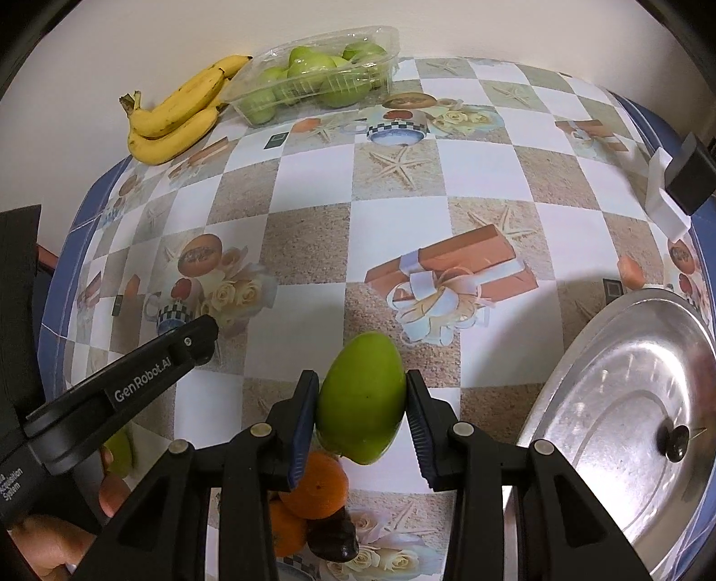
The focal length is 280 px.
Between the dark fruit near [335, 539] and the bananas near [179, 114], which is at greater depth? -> The bananas.
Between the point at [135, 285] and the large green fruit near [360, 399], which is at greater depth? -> The point at [135, 285].
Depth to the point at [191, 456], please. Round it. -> Estimated at 6 cm.
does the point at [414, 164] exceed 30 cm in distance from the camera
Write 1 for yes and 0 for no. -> 0
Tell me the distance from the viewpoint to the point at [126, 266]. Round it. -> Looks like 24 cm.
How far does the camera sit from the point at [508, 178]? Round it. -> Looks like 17 cm.
